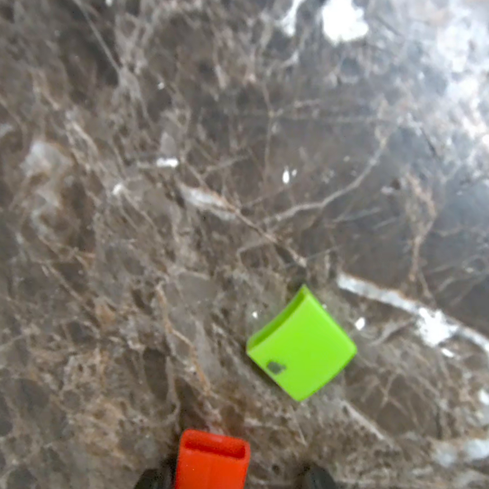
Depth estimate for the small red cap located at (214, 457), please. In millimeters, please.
Roughly 91 mm.
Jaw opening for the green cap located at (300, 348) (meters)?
I'd say 0.018 m.
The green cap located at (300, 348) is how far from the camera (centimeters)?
The depth is 8.1 cm.
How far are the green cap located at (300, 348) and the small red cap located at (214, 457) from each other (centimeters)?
That's roughly 3.4 cm.
